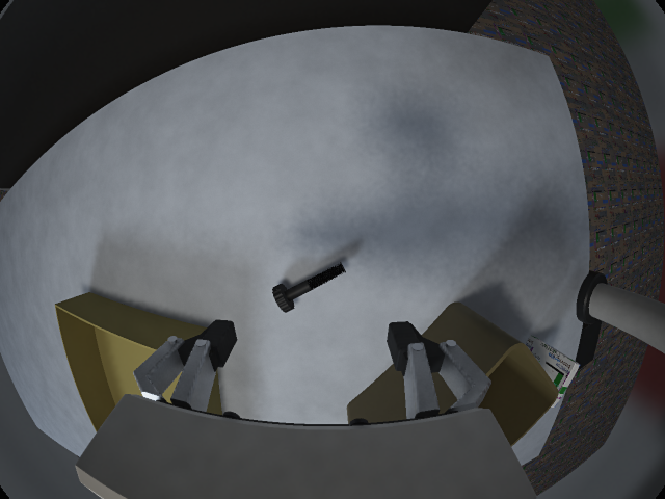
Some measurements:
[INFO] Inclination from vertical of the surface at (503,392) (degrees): 0°
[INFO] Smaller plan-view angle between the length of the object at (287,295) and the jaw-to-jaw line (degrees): 28°
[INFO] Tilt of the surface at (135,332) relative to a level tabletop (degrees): 90°
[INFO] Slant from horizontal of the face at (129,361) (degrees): 0°
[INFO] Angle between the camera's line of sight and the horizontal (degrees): 84°
